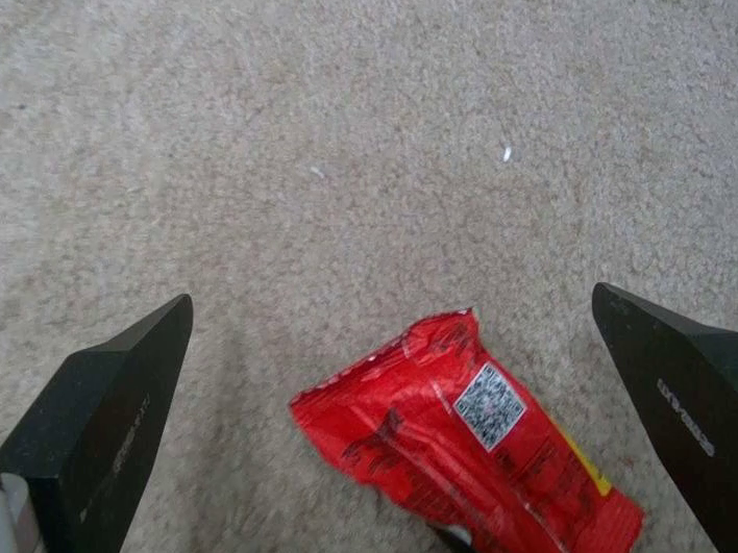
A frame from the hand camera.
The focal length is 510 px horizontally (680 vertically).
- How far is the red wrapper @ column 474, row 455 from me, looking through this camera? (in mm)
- Close to 121 millimetres.
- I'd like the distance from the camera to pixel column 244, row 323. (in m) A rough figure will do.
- Pixel column 244, row 323 sits about 0.15 metres away.
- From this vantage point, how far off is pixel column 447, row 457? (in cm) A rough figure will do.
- It's roughly 12 centimetres from the lens.
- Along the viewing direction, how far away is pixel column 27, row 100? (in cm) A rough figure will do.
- The camera is 18 centimetres from pixel column 27, row 100.
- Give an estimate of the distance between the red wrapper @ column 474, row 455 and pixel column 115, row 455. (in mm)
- Straight line: 79 millimetres.
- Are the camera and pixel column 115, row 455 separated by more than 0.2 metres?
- No.
